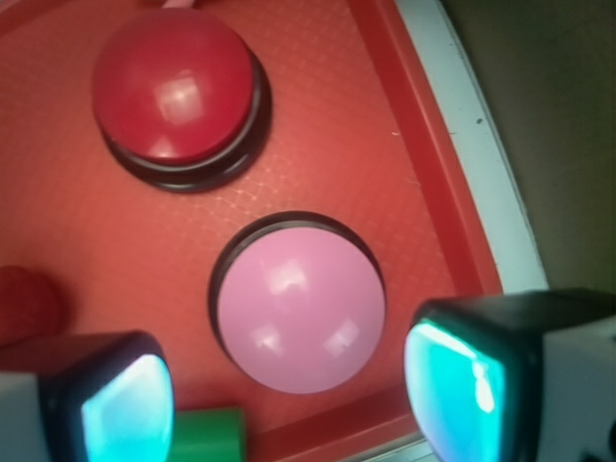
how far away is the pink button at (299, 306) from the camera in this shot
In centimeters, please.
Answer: 13 cm
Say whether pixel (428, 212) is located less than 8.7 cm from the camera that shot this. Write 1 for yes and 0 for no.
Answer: 0
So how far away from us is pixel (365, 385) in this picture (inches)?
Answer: 7 in
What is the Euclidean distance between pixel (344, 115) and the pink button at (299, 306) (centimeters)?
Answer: 11 cm
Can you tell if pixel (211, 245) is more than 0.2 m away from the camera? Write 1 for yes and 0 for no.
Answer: 0
